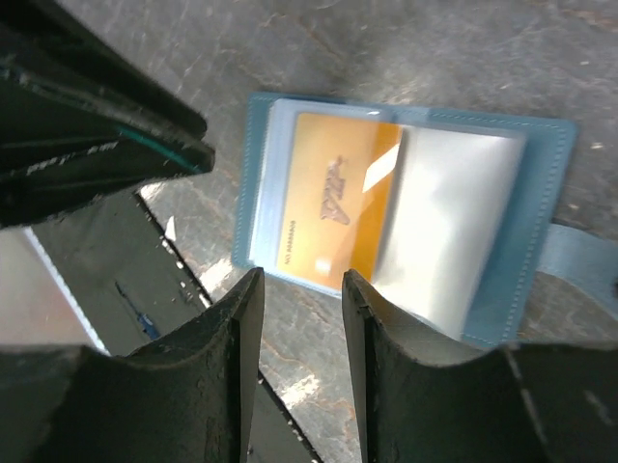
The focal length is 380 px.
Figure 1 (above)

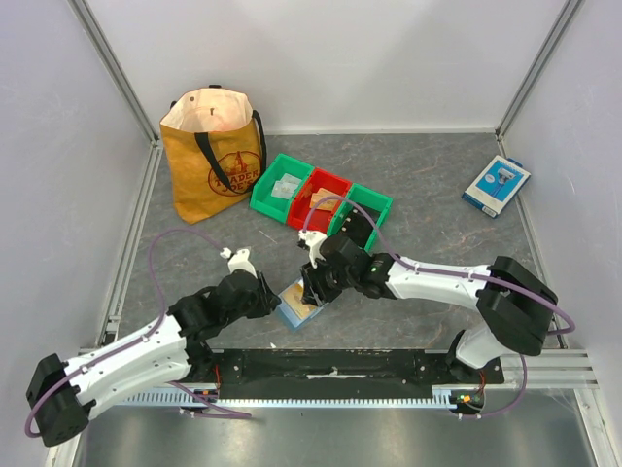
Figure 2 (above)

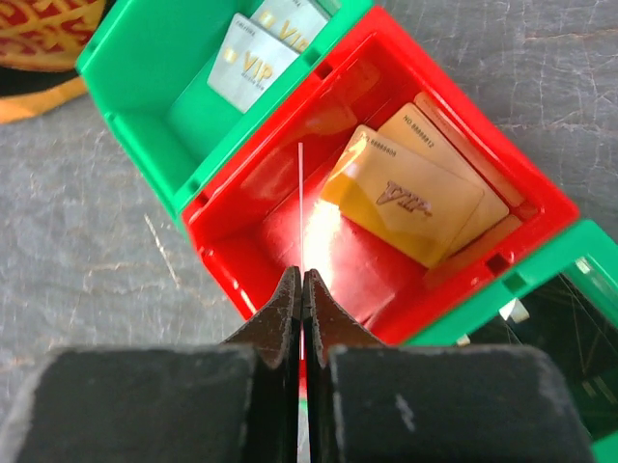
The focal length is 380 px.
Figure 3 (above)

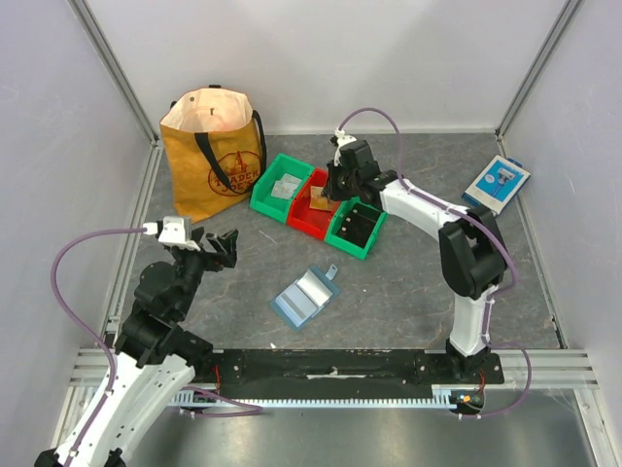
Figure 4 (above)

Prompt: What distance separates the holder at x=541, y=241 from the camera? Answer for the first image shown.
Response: 16.6 centimeters

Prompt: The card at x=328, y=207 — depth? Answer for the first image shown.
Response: 19.2 centimeters

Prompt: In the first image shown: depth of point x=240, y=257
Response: 23.6 centimeters

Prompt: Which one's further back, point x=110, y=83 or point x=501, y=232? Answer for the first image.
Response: point x=501, y=232

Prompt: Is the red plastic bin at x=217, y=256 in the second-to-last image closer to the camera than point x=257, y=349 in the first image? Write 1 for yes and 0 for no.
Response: 0

